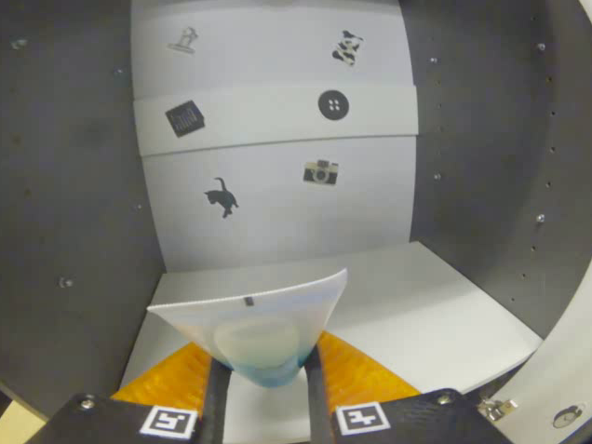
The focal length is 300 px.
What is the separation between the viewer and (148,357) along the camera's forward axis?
0.682ft

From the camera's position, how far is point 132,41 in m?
0.258

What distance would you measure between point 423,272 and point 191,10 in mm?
447

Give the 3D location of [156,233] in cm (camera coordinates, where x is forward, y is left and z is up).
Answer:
(34.0, 16.6, -1.7)

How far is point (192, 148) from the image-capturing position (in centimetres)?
31.8

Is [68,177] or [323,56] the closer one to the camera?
[68,177]

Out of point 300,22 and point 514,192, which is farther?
point 300,22

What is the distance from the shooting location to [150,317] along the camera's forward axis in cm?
26.0

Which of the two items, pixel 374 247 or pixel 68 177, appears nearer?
pixel 68 177

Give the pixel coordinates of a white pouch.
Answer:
[258, 316]

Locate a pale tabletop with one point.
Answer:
(11, 431)

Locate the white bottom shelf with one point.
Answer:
(449, 320)

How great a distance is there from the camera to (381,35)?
32.0cm

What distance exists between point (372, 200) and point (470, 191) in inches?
5.28

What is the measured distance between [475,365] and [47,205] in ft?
1.067

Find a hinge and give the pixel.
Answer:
(495, 408)

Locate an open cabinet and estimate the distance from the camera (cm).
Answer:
[21,171], 11.0 cm

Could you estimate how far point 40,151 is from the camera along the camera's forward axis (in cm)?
12.6

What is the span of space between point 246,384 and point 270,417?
37 mm

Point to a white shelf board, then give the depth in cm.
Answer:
(272, 115), 32.8 cm

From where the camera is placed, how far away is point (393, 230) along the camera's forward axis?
1.365 feet

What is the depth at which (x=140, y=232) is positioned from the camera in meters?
0.287

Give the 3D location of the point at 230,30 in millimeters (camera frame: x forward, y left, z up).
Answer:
(282, 71, 255)
